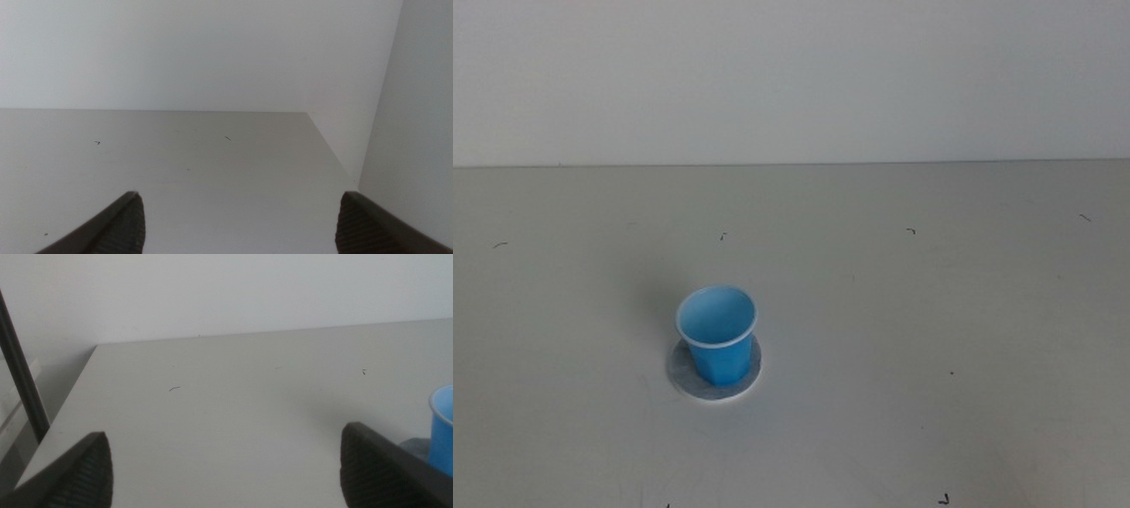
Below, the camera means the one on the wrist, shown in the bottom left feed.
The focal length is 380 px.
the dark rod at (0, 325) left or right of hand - Left.
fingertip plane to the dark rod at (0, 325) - 30.7 cm.
